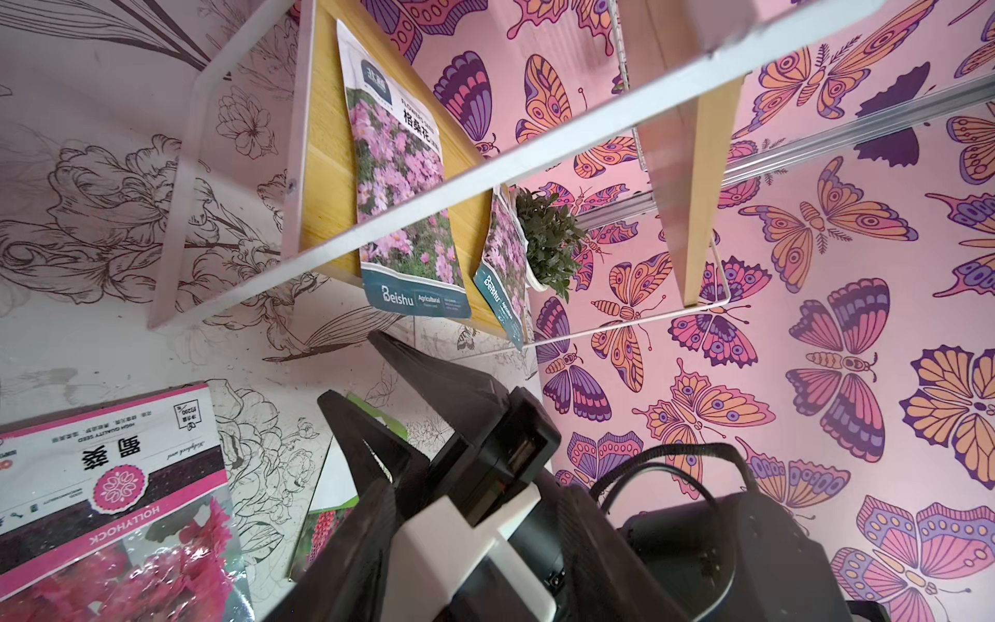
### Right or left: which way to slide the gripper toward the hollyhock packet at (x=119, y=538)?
left

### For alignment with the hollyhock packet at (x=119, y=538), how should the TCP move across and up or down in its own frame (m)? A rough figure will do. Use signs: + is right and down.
-0.21, 0.12

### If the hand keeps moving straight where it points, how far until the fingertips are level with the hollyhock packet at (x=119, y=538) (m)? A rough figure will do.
0.06

